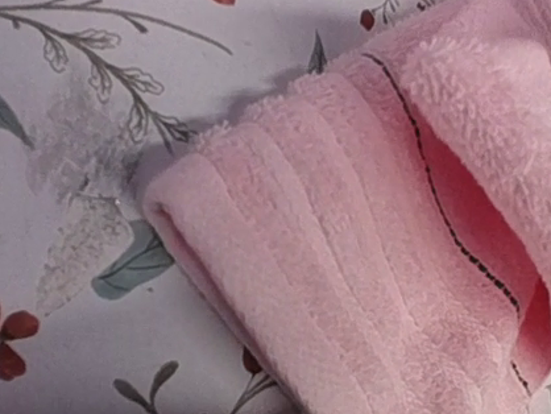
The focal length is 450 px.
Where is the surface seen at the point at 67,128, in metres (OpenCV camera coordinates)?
(-0.040, -0.016, 0.081)

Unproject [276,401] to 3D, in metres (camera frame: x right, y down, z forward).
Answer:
(0.000, 0.044, 0.094)

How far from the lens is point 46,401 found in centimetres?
7.0

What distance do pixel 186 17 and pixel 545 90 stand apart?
80 millimetres

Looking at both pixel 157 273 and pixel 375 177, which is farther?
pixel 375 177

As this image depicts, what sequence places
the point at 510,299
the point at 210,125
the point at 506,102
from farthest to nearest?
the point at 510,299
the point at 210,125
the point at 506,102

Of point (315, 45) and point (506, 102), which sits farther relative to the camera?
point (315, 45)

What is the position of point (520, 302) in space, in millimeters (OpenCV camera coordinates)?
(74, 28, 120)

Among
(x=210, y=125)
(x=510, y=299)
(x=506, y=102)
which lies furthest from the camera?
(x=510, y=299)

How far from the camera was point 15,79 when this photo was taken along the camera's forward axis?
76mm

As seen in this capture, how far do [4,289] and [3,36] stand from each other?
0.050 m

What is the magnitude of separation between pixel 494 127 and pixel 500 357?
2.95 inches

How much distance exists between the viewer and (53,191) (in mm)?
78

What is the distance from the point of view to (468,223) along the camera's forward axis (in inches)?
4.63

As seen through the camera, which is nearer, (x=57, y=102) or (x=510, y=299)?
(x=57, y=102)

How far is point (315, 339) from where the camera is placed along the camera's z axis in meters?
0.094

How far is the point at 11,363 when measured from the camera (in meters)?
0.068

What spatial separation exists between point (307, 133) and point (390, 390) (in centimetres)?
6.4

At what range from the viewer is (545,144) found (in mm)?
75

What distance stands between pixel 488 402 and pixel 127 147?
0.117 metres

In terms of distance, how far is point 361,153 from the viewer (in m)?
0.105

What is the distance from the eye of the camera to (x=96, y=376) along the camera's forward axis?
0.250ft

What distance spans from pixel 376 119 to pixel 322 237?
34 mm
